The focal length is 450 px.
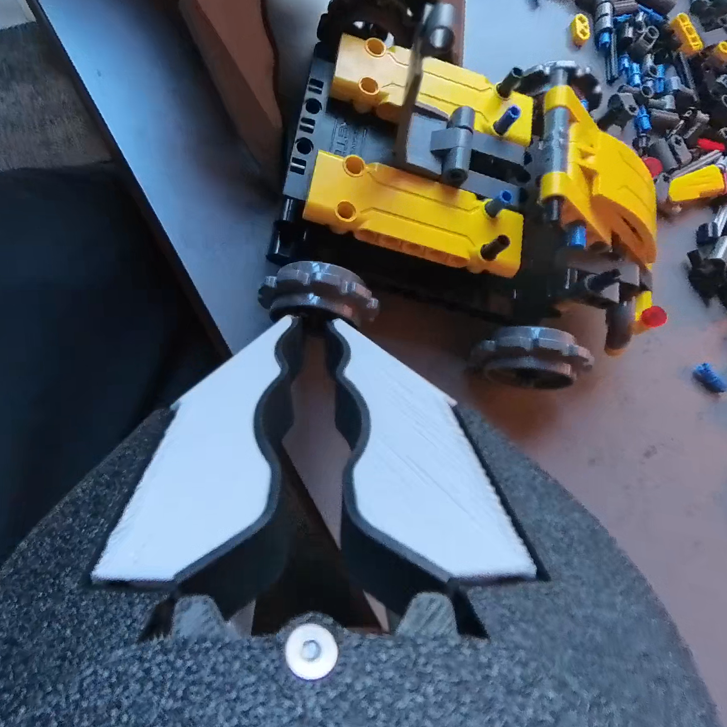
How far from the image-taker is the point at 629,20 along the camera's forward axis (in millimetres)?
246

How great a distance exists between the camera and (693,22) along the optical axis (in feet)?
0.913

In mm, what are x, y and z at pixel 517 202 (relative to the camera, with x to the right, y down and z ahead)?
(51, -56, 163)

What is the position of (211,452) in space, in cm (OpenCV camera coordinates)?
(-2.9, 1.7, 8.1)

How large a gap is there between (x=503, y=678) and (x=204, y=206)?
0.165 meters

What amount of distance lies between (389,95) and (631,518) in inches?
7.37

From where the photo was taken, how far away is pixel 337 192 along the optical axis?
0.143 m

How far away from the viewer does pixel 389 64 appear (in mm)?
156

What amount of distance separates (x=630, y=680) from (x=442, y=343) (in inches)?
5.34

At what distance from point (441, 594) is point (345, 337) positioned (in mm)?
70

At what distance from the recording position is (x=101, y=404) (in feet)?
0.693

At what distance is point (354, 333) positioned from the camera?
12.3 centimetres

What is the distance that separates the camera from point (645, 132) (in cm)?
24.0

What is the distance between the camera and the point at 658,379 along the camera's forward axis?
21.6cm
